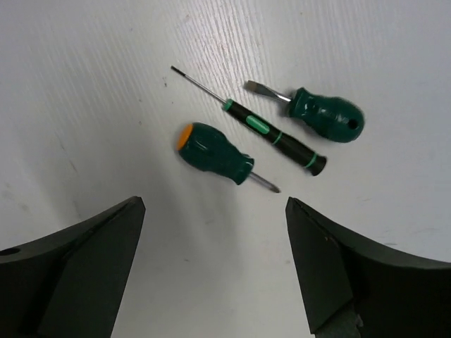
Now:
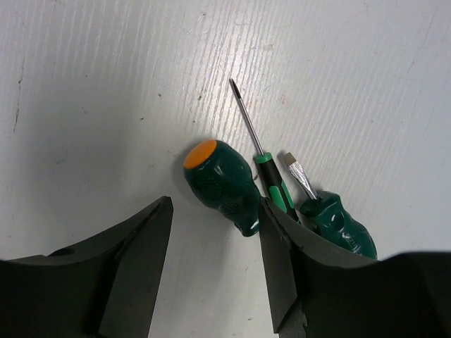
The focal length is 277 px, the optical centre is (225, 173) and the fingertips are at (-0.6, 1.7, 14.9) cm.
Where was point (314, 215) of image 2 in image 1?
[293, 112]
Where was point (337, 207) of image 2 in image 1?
[305, 96]
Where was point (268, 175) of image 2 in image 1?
[238, 114]
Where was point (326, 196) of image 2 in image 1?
[295, 94]
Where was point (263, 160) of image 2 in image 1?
[228, 107]
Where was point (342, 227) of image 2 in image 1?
[318, 108]
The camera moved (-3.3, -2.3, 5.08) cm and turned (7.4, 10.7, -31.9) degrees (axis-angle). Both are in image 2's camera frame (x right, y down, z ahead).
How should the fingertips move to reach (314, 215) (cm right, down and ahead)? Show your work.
In image 1: (293, 112)
Lens distortion: small
Corrected for the turn = (293, 112) rotated by (-7.4, -10.7, 31.9) degrees = (253, 178)
Disparity in x = 253 - 314 = -61 px
Pixels from centre = 253 - 225 = 28 px
Depth = (focal length × move right - pixels from centre × move ahead) / disparity = (277 × (-3.3) - 28 × 5.08) / (-61) = (-914.1 - 142.24) / (-61) = -1056.34 / (-61) = 17.3 cm
Right of the camera = (x - centre x) × depth / focal length = (314 - 225) × 17.3 / 277 = 5.6 cm
Down from the camera = (y - centre y) × depth / focal length = (215 - 173) × 17.3 / 277 = 2.6 cm
Offset = (right, down, depth) - fingertips = (5.6, 2.6, 17.3) - (-0.6, 1.7, 14.9) = (6.2, 0.9, 2.4) cm
Is that point where the fingertips would close? no
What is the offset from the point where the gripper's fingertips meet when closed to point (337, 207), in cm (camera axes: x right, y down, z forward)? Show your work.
In image 1: (305, 96)
Lens distortion: small
Corrected for the turn = (305, 96) rotated by (-7.4, -10.7, 31.9) degrees = (270, 171)
Disparity in x = 270 - 337 = -67 px
Pixels from centre = 270 - 225 = 45 px
Depth = (focal length × move right - pixels from centre × move ahead) / disparity = (277 × (-3.3) - 45 × 5.08) / (-67) = (-914.1 - 228.6) / (-67) = -1142.7 / (-67) = 17.1 cm
Right of the camera = (x - centre x) × depth / focal length = (337 - 225) × 17.1 / 277 = 6.9 cm
Down from the camera = (y - centre y) × depth / focal length = (207 - 173) × 17.1 / 277 = 2.1 cm
Offset = (right, down, depth) - fingertips = (6.9, 2.1, 17.1) - (-0.6, 1.7, 14.9) = (7.5, 0.4, 2.2) cm
Is that point where the fingertips would close? no
